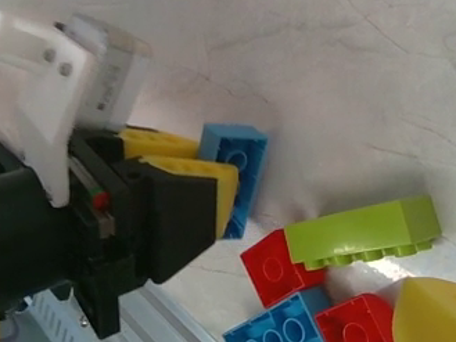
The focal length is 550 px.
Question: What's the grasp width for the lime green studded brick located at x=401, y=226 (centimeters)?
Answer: 2.3cm

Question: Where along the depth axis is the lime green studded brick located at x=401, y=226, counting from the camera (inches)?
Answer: 9.0in

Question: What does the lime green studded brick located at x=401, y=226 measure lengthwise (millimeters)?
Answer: 69mm

